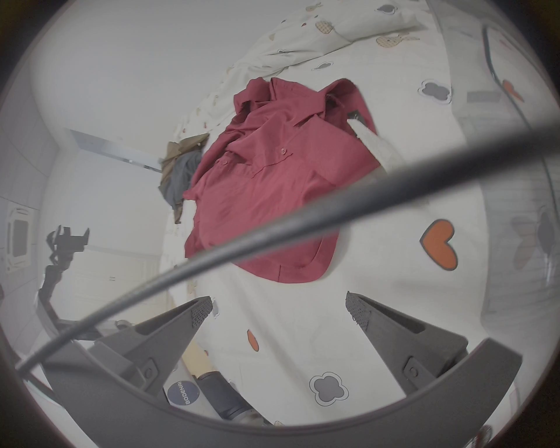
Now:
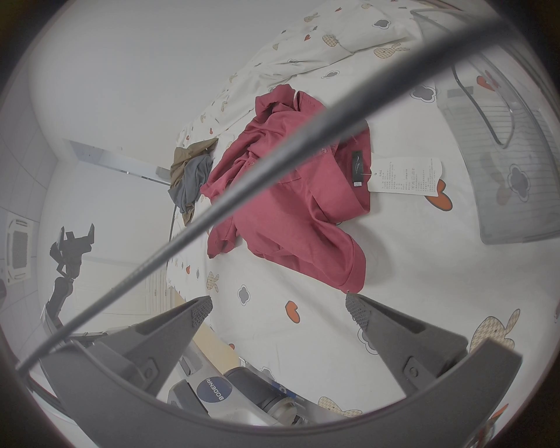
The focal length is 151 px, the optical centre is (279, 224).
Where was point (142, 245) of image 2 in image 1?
[140, 235]
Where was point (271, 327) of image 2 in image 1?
[235, 346]
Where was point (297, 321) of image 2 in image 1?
[257, 349]
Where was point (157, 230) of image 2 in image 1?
[156, 220]
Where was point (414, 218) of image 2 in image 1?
[399, 270]
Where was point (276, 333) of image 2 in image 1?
[239, 354]
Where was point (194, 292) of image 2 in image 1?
[179, 292]
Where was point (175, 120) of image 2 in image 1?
[173, 112]
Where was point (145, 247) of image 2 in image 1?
[143, 237]
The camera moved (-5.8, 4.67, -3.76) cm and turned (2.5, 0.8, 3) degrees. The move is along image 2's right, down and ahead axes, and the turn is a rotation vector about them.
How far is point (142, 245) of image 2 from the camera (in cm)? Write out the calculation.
Same point in image 1: (140, 235)
Lens distortion: too large to triangulate
Estimated depth ≈ 222.6 cm
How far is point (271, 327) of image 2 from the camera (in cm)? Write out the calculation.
Same point in image 1: (235, 346)
Lens distortion: too large to triangulate
Estimated depth ≈ 26.0 cm
